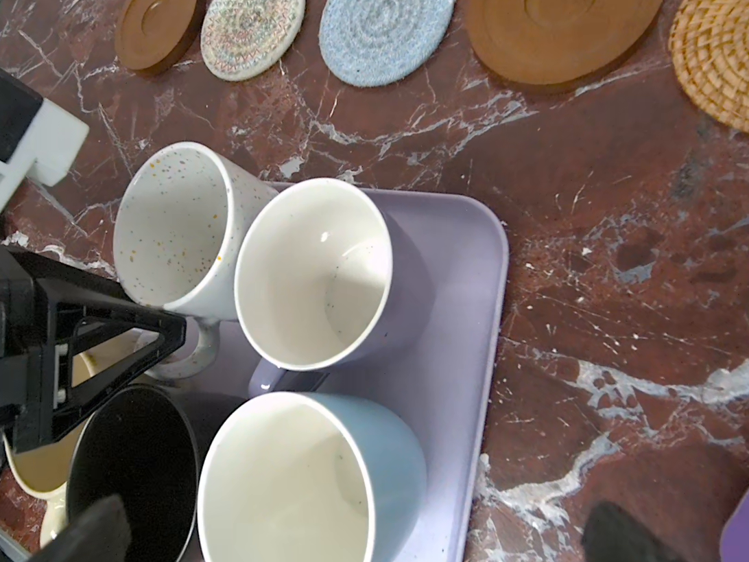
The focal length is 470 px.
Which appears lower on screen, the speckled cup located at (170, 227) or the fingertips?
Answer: The fingertips
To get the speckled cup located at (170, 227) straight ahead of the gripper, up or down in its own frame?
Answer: Down
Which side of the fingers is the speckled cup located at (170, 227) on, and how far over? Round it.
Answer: Left: 11 centimetres
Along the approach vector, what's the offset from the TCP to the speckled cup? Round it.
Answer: 22 centimetres
